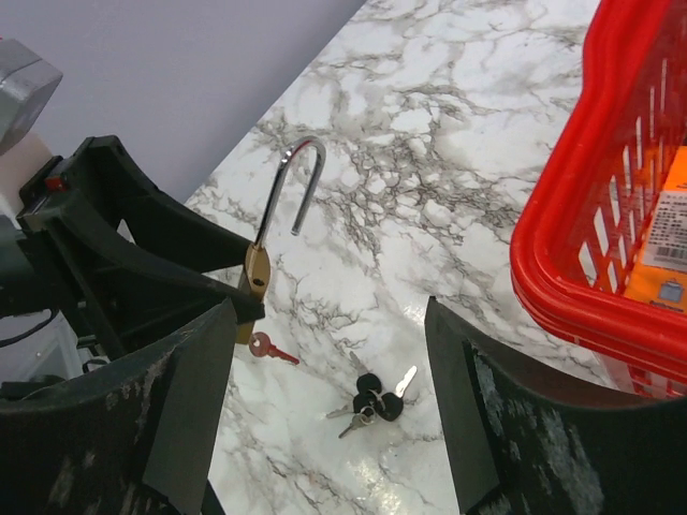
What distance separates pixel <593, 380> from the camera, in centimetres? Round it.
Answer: About 32 centimetres
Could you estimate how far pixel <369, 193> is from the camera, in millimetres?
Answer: About 504 millimetres
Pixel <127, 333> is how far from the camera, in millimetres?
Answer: About 222 millimetres
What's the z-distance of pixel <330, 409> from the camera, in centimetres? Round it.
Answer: About 40 centimetres
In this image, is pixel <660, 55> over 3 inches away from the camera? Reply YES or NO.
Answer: YES
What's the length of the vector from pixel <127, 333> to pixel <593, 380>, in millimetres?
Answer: About 321 millimetres
